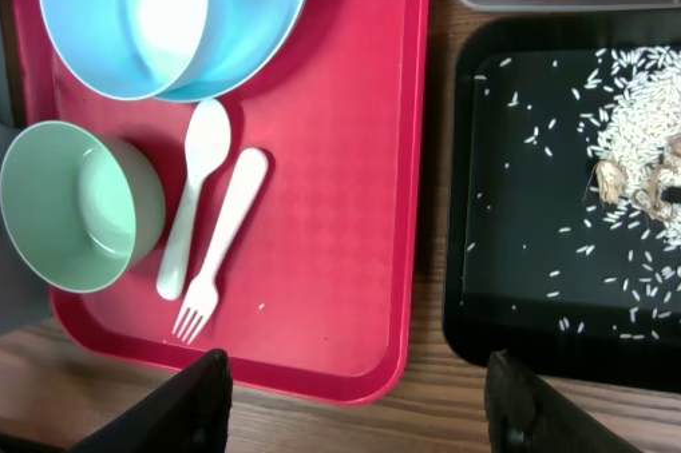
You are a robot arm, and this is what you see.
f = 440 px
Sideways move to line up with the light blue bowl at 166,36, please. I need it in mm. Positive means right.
-131

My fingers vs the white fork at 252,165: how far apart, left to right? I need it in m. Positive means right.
-0.072

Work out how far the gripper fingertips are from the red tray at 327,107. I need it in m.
0.210

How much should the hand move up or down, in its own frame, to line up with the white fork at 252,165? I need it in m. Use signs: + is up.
-0.022

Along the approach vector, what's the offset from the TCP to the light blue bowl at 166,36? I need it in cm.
24.3

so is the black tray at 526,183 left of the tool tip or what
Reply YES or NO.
NO

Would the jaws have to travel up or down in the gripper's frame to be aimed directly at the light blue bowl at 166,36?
up

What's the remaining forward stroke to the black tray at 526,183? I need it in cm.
16.6

